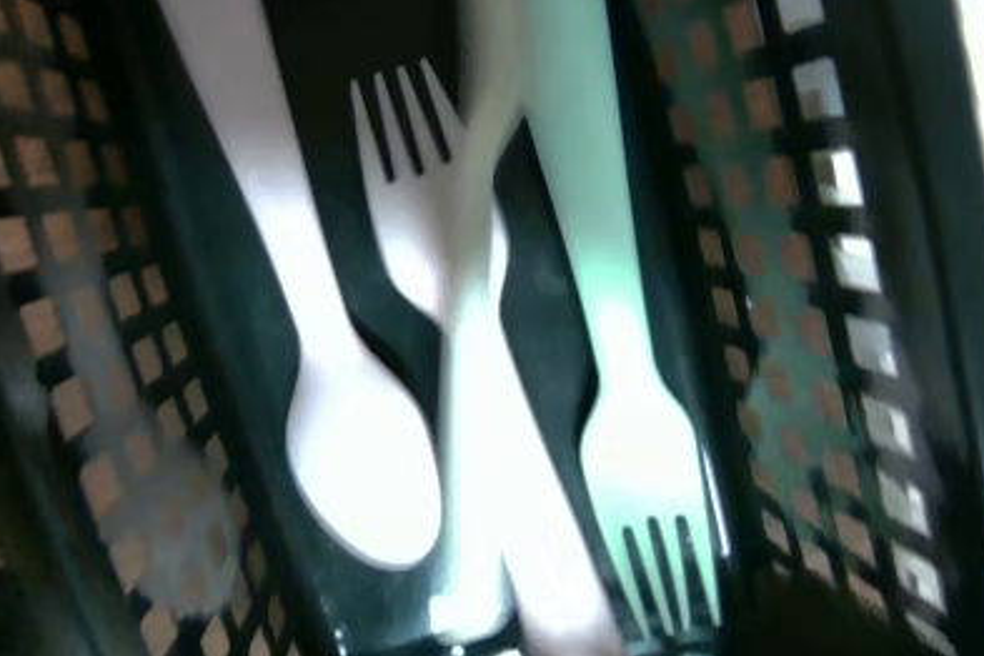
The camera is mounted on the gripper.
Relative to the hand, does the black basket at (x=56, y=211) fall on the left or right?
left
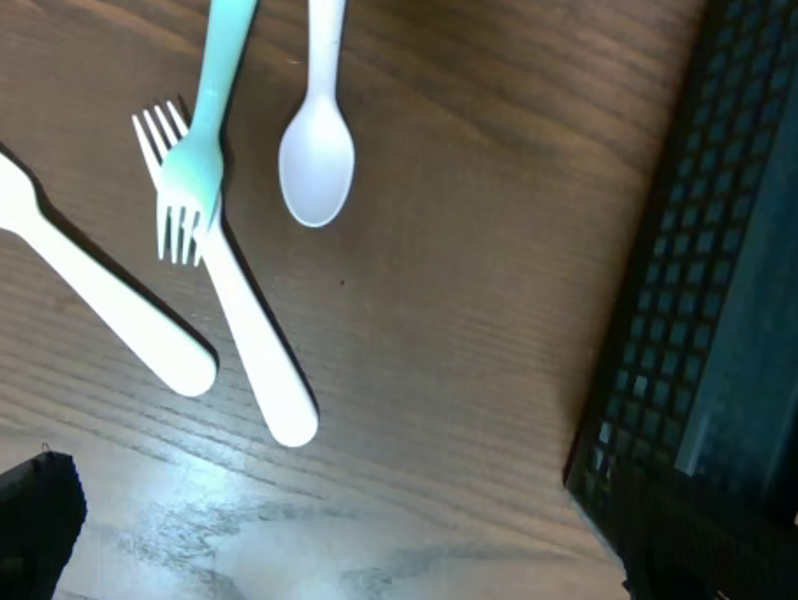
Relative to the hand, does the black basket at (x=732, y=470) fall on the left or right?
right
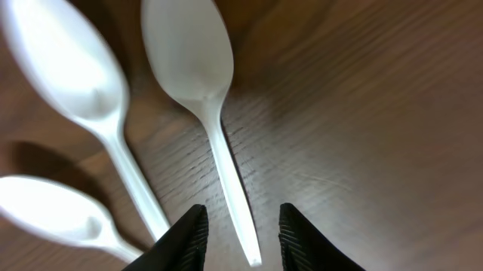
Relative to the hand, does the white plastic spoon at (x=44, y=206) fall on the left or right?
left
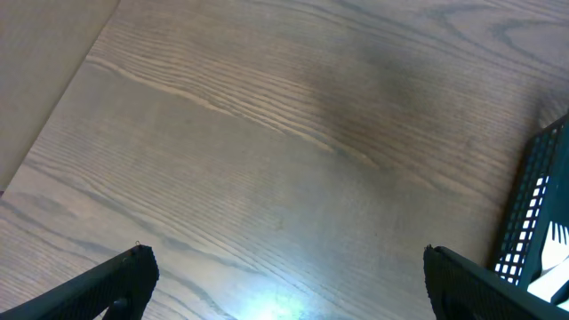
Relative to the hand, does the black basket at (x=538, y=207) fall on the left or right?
right
